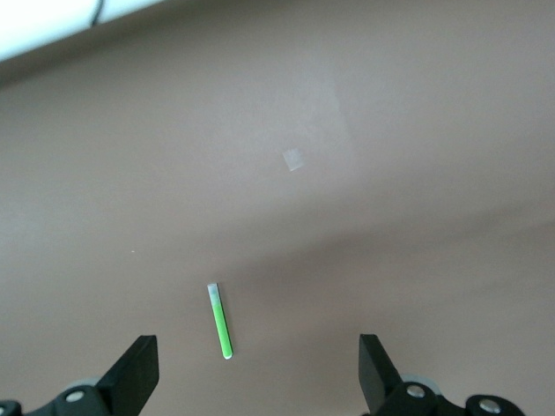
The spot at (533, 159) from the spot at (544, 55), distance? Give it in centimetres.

14.6

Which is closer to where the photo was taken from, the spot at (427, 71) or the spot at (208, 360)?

spot at (427, 71)

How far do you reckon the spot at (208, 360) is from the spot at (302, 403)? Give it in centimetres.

17.8

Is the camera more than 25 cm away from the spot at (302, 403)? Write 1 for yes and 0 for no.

1

